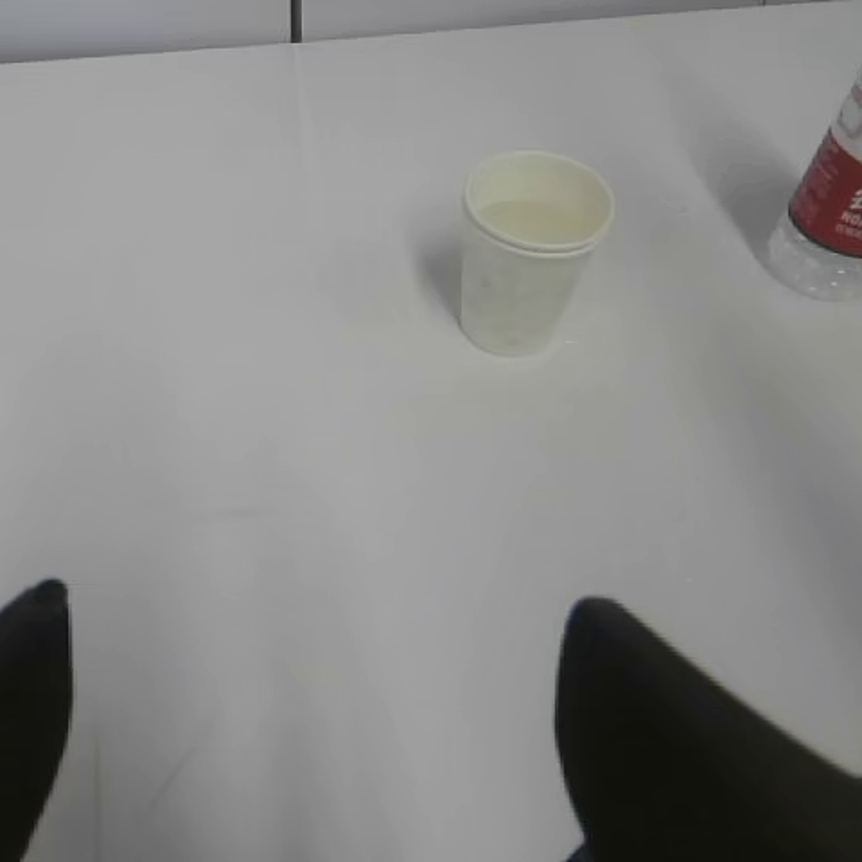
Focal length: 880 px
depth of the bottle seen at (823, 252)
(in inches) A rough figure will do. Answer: 19 inches
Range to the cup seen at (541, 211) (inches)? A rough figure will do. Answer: 17 inches
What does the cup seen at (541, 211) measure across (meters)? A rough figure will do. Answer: 0.06 meters
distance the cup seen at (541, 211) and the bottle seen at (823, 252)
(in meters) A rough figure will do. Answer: 0.17 meters
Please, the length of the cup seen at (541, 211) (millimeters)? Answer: 102 millimeters
